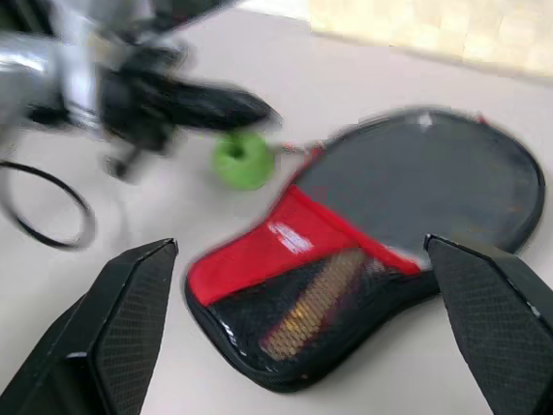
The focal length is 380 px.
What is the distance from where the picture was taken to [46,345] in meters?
0.06

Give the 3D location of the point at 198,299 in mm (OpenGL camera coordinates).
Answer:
(-51, -60, -244)

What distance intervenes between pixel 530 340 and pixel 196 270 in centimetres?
21.8

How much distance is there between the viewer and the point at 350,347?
8.47 inches

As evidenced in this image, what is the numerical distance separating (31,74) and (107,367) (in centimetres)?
25.4

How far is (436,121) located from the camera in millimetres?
331

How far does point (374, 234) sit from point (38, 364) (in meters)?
0.23

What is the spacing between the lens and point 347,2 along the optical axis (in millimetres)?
489

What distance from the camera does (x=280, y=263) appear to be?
254 millimetres

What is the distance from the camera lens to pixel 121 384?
0.07m

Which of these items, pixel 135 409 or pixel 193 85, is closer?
pixel 135 409

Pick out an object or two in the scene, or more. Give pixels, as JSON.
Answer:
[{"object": "black mesh pocket", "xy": [319, 304]}]

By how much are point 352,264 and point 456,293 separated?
0.15m

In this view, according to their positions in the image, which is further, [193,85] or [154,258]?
[193,85]

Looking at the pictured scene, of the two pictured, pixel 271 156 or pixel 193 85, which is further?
pixel 271 156

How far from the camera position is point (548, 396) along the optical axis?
6.3cm

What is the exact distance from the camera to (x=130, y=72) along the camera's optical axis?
0.821 ft

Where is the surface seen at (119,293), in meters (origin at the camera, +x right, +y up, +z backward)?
(-0.029, -0.016, -0.068)
